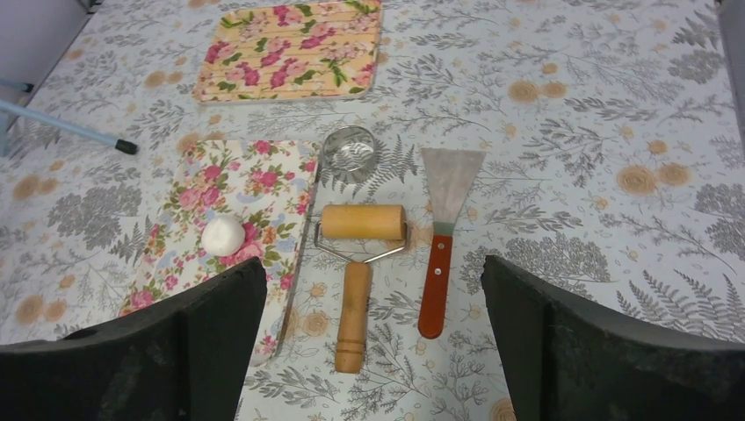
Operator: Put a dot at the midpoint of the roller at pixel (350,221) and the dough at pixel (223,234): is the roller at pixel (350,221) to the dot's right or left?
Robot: right
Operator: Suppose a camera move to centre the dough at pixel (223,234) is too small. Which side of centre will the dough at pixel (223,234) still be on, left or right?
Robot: left
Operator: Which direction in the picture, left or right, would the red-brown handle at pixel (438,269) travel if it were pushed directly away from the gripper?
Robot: right
